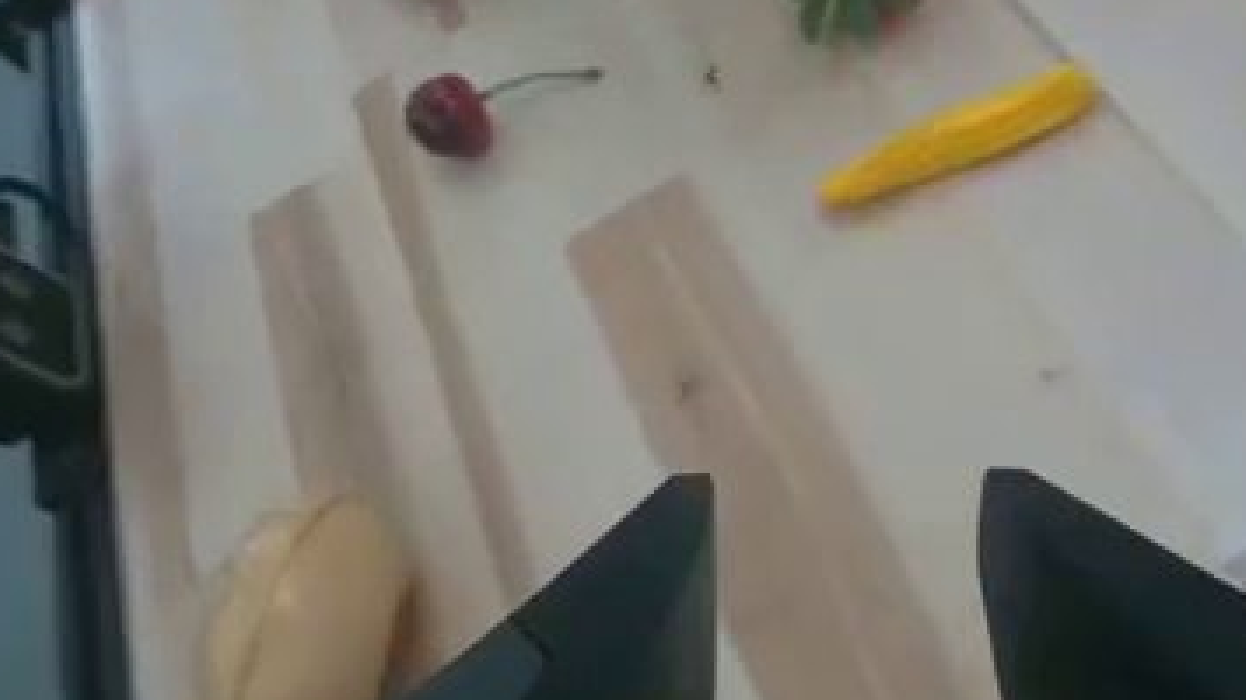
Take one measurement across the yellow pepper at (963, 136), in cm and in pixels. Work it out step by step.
Physical size ≈ 6.8 cm
Edge pixels: (821, 190), (1096, 86)
Size in the image = √((1096 - 821)² + (190 - 86)²) = 294 px
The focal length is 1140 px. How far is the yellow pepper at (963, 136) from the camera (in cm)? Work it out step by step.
Depth = focal length × physical size / size in the image = 1140 × 6.8 / 294 = 26.4 cm
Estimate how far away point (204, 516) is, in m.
0.296
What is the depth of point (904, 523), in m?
0.234
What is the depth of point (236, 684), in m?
0.221
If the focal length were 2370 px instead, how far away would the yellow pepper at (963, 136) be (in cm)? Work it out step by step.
Depth = focal length × physical size / size in the image = 2370 × 6.8 / 294 = 54.8 cm
